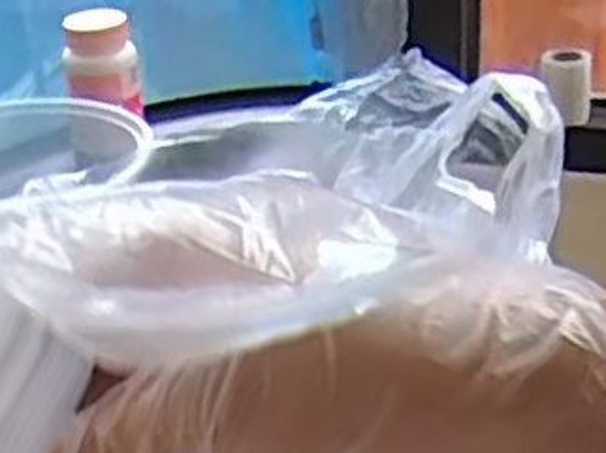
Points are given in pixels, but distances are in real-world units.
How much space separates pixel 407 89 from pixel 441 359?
24.96 inches

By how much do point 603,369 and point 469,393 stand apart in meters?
0.030

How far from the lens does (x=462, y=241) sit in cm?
57.3

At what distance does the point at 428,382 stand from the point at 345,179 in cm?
32.4

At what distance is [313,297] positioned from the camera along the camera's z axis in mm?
271

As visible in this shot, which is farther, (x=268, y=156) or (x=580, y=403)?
(x=268, y=156)

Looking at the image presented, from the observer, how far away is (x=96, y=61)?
3.137 feet

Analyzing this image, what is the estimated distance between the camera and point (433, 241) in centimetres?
57.8

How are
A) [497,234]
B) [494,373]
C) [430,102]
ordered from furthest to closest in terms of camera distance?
[430,102]
[497,234]
[494,373]

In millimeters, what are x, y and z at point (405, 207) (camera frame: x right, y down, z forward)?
(48, -9, 571)

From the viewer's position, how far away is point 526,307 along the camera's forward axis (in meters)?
0.280

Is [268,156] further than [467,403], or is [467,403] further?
[268,156]

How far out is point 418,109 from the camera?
0.897 metres

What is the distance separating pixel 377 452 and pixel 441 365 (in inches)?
1.01

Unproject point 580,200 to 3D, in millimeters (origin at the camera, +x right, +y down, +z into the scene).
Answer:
(218, -21, 962)

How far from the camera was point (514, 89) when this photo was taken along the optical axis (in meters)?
0.510

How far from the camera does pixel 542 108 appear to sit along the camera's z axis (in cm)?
50.1

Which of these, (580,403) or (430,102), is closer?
(580,403)

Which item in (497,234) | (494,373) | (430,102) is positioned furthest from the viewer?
(430,102)

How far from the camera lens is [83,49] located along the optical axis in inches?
37.61

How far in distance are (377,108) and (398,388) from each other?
0.632m

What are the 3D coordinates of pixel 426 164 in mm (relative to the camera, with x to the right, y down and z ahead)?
(56, -28, 549)

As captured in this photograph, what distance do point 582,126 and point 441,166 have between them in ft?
1.459
